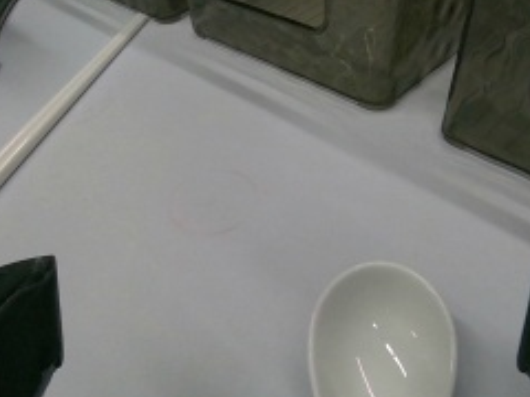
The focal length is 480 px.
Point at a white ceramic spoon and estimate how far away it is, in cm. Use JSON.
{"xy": [383, 334], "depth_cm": 15.0}
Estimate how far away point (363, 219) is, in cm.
19.2
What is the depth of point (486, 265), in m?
0.170
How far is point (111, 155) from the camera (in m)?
0.241
